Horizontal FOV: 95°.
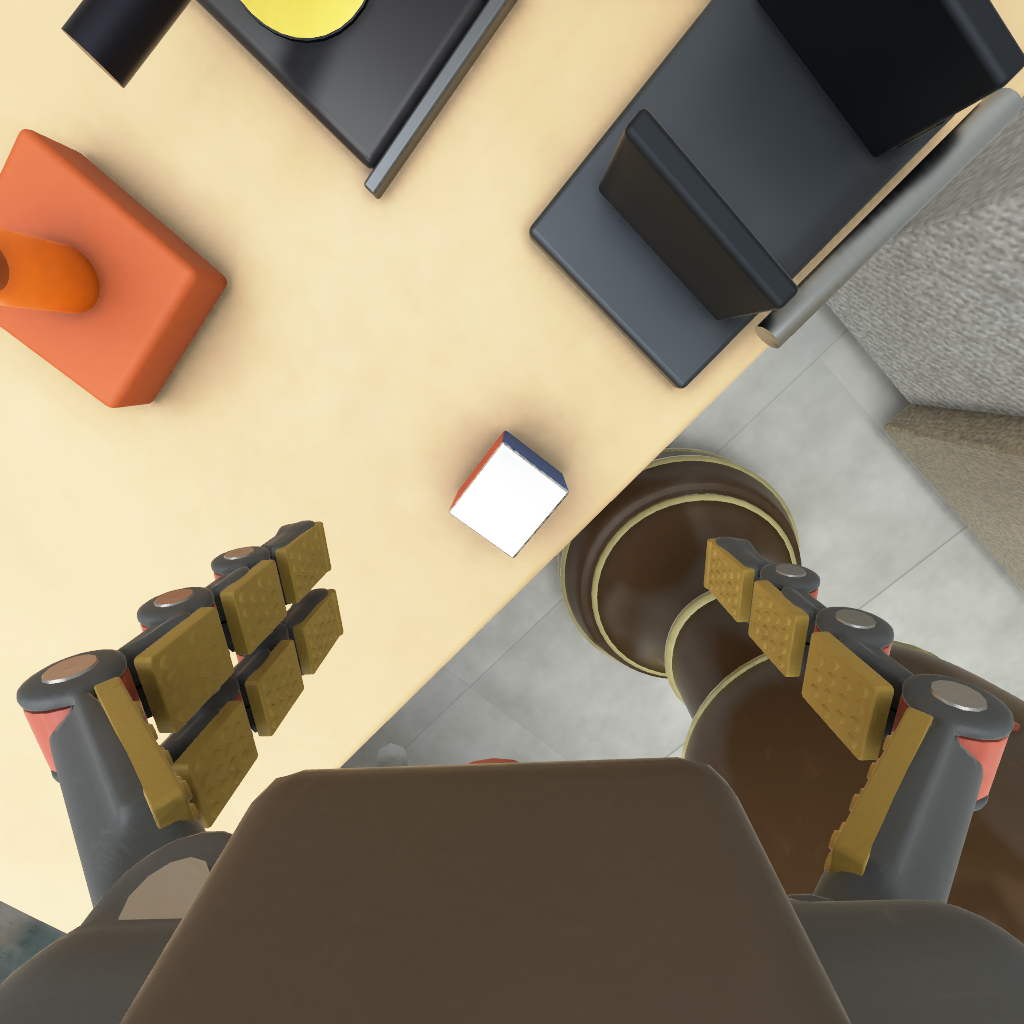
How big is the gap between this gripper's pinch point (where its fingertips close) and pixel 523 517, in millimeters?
113

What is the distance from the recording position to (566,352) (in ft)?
0.958

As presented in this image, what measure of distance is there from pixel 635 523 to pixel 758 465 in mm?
409

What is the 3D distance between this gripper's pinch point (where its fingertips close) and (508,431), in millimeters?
159

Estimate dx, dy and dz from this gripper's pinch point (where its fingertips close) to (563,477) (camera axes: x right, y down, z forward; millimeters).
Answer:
(31, -43, 136)

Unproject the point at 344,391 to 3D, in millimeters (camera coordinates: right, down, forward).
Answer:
(-108, -78, 302)

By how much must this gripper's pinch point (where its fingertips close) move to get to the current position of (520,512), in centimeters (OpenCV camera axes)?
(0.3, -2.0, 11.0)

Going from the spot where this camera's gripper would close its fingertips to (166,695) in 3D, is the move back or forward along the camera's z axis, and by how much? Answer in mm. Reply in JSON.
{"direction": "back", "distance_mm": 76}

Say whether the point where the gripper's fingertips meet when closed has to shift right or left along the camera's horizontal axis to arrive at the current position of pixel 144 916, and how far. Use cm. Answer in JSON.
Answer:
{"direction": "left", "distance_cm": 3.7}

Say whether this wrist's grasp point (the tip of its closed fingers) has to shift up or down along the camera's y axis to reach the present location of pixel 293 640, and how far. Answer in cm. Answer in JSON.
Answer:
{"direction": "down", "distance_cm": 2.0}

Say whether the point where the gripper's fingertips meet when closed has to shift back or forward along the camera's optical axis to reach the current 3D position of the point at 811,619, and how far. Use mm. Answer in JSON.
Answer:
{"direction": "back", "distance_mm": 52}

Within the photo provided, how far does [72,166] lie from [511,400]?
254 millimetres

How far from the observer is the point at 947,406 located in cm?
92.3

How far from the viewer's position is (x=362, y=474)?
1.046ft

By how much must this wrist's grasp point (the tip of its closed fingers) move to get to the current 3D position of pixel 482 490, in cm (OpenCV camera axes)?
(-1.9, -3.3, 10.7)

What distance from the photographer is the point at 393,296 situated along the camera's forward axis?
284mm

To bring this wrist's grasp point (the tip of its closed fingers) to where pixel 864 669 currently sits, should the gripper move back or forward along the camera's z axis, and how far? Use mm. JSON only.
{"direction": "back", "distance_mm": 74}

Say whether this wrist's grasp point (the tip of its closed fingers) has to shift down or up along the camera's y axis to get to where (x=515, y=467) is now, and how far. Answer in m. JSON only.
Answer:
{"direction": "up", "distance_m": 0.046}

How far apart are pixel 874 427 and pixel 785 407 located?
0.716 feet

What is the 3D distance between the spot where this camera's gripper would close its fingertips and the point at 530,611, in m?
1.116
